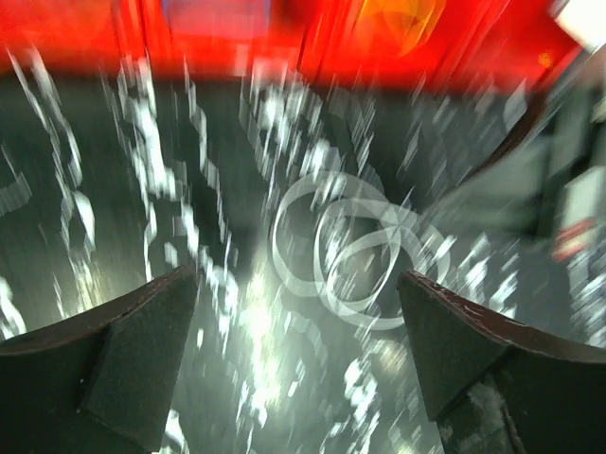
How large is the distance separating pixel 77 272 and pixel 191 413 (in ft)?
0.448

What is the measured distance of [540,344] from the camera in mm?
77

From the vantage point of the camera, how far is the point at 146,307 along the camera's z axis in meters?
0.099

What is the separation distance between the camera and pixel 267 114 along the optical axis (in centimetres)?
29.7

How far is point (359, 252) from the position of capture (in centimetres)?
32.6

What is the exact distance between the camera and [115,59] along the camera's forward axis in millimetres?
248

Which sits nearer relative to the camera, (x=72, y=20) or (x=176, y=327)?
(x=176, y=327)

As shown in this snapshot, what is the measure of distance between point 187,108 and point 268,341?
19.4 cm

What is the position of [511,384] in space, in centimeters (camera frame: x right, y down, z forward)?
(4.2, 3.1, 7.4)

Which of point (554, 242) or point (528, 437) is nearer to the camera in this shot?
point (528, 437)

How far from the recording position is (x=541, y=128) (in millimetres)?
205

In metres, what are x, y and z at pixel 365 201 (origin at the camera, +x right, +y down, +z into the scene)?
(0.054, -0.025, 0.326)

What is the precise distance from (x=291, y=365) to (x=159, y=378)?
8.38 inches

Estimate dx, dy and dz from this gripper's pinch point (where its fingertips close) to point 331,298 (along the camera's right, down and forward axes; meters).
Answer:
(0.026, 0.039, 0.169)

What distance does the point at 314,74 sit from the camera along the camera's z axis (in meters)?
0.308

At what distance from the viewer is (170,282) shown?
120mm

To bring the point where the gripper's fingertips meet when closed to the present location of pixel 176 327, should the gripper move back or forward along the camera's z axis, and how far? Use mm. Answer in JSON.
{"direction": "back", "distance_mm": 25}

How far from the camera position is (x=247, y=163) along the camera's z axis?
0.293 metres

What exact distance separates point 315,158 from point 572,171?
0.585ft

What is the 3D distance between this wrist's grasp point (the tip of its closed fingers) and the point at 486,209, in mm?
152

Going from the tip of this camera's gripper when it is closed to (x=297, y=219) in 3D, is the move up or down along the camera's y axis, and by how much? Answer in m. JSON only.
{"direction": "up", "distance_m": 0.028}

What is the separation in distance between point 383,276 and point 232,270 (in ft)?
0.446

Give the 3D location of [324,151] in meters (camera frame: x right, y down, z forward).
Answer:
(0.017, -0.067, 0.313)

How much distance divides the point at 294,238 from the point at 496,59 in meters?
0.236

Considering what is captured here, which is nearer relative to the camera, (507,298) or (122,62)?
(122,62)

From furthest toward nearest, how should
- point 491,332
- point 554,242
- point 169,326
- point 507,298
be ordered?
point 507,298, point 554,242, point 169,326, point 491,332

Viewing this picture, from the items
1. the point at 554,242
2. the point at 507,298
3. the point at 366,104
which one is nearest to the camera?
the point at 554,242
